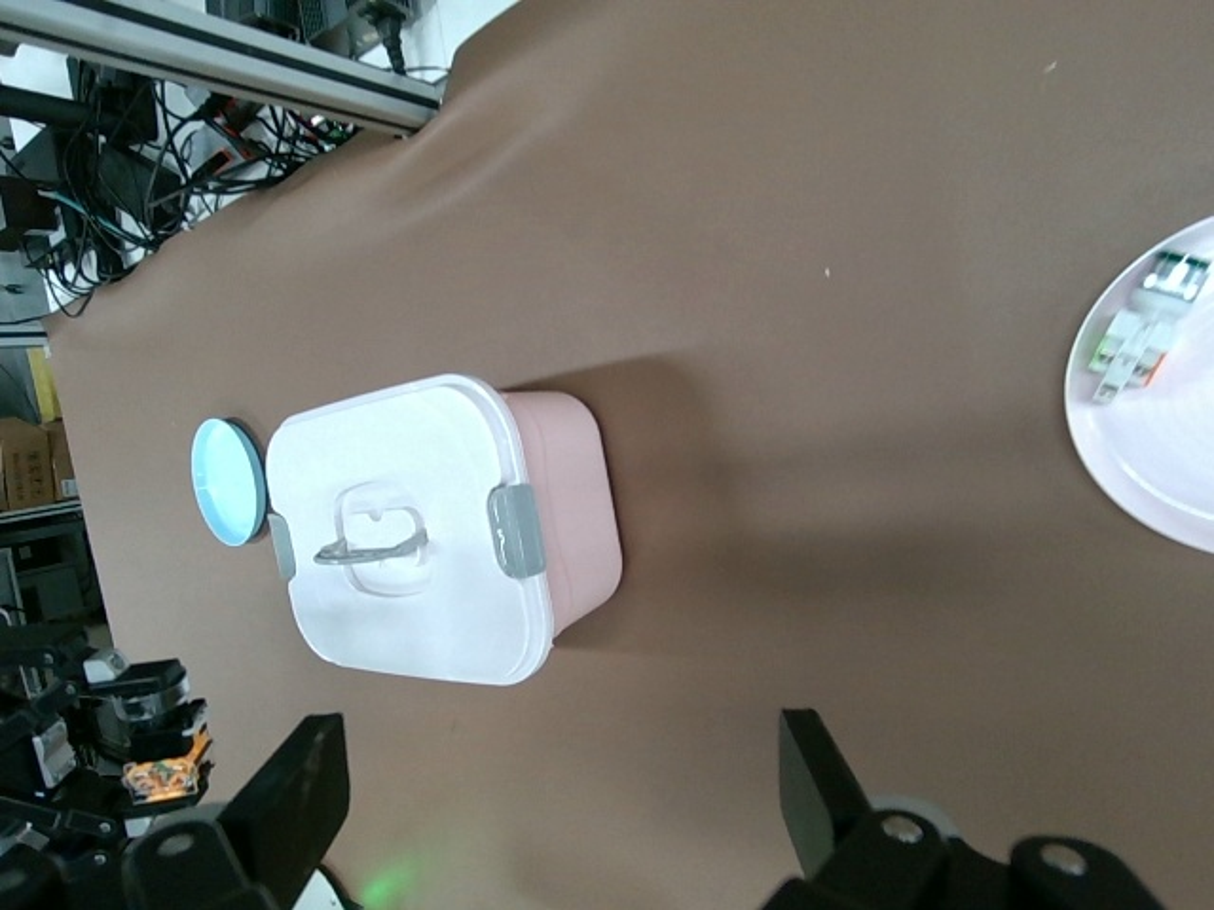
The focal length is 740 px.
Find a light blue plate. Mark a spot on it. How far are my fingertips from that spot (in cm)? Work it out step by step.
Where the fingertips would meet: pixel (563, 725), depth: about 16.4 cm
Light blue plate: pixel (230, 478), depth: about 105.2 cm
Ahead = object depth - fingertip depth = 105.2 - 16.4 = 88.8 cm
Right of the fingertips: about -53.8 cm
Down from the fingertips: about -3.0 cm
Distance = sqrt(ahead^2 + right^2 + down^2) = sqrt(88.8^2 + (-53.8)^2 + (-3.0)^2) = 103.9 cm
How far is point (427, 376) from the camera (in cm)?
77.6
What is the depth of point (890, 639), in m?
0.52
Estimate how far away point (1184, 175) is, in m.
0.39
